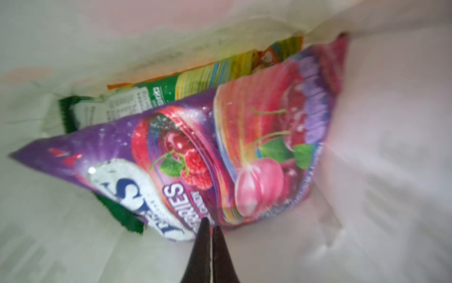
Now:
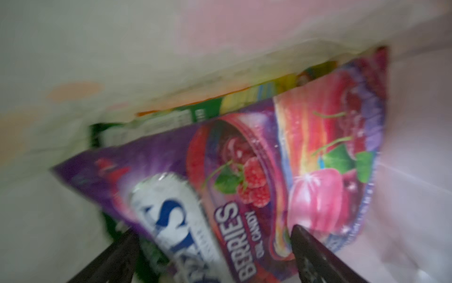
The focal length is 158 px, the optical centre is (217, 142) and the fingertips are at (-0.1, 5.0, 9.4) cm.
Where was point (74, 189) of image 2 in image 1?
[38, 170]
